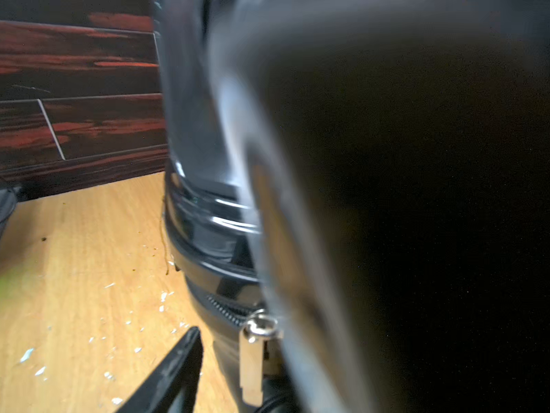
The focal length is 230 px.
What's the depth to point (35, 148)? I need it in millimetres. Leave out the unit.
445

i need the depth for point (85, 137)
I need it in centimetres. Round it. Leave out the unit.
48

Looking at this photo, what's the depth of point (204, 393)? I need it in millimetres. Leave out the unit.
177

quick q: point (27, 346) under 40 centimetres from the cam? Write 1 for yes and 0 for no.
1

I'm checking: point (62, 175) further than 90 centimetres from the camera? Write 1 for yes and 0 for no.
0

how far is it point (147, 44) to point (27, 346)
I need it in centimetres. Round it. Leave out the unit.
54

